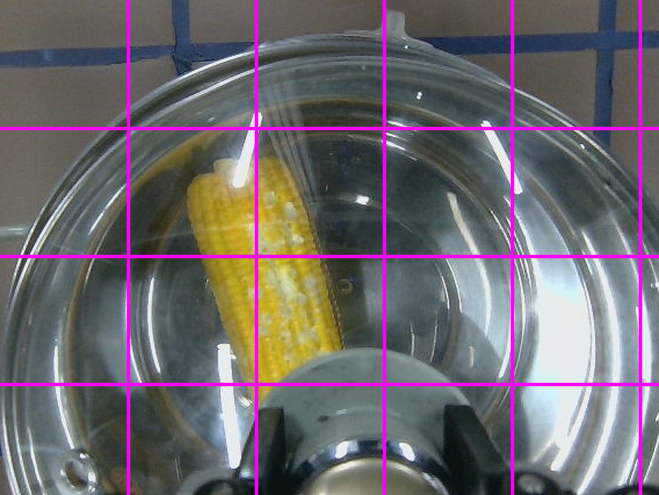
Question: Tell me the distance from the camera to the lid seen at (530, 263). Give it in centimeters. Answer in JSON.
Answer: {"result_cm": 24.9}

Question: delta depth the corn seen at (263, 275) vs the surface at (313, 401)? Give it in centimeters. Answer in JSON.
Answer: {"result_cm": 8.3}

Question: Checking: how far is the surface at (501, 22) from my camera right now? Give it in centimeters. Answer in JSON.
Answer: {"result_cm": 30.6}

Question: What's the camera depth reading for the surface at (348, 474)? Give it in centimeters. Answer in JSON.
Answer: {"result_cm": 12.7}

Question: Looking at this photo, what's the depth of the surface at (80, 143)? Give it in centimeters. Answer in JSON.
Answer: {"result_cm": 31.6}

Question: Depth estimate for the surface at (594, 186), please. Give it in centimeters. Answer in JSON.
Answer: {"result_cm": 19.7}

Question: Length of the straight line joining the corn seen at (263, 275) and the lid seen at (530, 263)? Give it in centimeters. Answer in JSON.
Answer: {"result_cm": 12.2}

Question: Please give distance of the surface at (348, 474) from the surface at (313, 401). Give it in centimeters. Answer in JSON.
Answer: {"result_cm": 2.5}

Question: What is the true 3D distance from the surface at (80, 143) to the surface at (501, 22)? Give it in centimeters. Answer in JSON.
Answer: {"result_cm": 25.4}

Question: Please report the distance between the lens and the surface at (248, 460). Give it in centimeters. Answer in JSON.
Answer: {"result_cm": 12.5}

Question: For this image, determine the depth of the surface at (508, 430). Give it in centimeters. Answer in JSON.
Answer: {"result_cm": 26.2}

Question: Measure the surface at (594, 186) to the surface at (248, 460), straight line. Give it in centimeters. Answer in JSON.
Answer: {"result_cm": 15.3}

